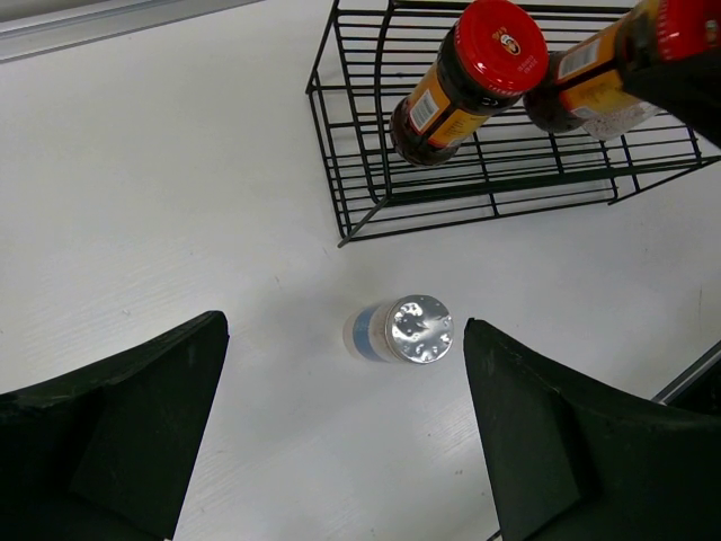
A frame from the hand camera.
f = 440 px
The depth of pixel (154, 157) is 47 cm.
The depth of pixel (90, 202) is 44 cm.
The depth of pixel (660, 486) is 6 cm.
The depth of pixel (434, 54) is 60 cm.
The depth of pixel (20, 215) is 42 cm.
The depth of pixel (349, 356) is 50 cm.
